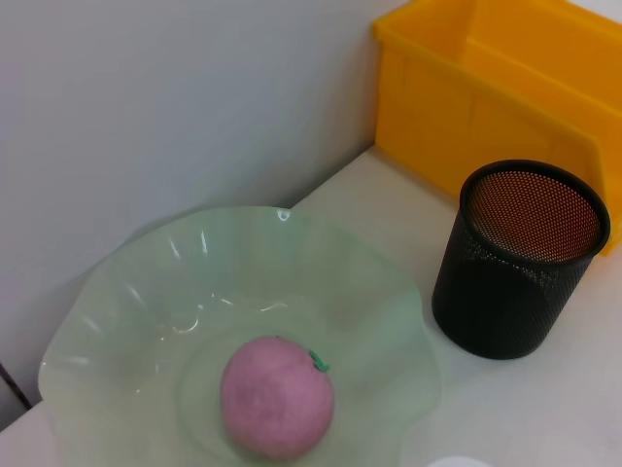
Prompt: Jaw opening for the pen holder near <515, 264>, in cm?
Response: 7.8 centimetres

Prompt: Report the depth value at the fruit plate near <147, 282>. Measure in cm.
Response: 37.6 centimetres

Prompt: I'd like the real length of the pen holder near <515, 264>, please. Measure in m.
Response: 0.126 metres

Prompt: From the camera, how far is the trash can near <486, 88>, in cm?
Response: 39.2 centimetres

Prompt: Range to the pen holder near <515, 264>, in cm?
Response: 31.8 centimetres

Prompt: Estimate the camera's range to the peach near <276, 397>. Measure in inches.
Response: 12.1 inches

